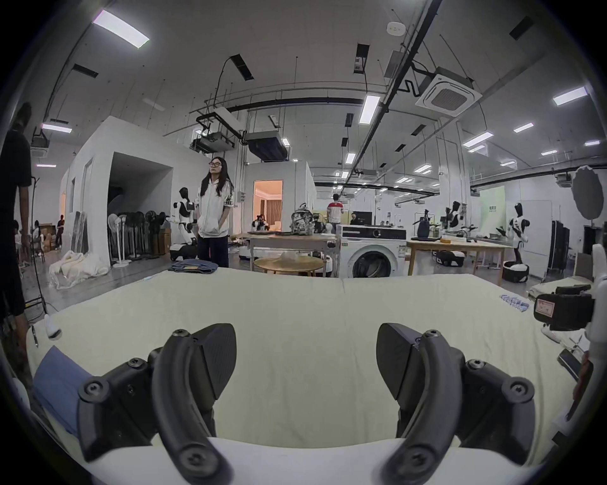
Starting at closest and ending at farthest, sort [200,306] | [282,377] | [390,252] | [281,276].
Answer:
[282,377] < [200,306] < [281,276] < [390,252]

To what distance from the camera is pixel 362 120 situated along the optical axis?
3.62m

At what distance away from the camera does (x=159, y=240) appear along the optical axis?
3.64 m

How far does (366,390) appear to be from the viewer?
26.1 centimetres

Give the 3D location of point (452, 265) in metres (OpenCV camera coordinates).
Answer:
(3.499, 0.531, 3.296)

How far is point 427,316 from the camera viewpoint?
51.1 centimetres

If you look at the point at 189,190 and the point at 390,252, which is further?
the point at 189,190

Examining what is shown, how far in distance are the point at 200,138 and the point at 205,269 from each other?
5.73 meters

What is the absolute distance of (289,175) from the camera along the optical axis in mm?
6340

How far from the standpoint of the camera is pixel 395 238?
1417 millimetres

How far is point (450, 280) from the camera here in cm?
84.9

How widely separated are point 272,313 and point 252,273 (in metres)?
0.49

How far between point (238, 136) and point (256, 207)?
2.94 m

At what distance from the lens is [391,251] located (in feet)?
4.71

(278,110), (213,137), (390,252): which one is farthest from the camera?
(278,110)

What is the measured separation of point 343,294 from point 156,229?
4617 mm

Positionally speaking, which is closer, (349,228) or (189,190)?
(349,228)

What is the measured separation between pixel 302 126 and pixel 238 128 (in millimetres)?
3936

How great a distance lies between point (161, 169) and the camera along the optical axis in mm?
3690

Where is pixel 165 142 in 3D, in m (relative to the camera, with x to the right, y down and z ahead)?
(-3.662, -2.665, 3.330)

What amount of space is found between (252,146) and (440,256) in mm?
6178

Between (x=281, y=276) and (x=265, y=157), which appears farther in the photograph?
(x=265, y=157)

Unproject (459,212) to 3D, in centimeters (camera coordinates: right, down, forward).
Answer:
(377.2, -74.4, 326.3)
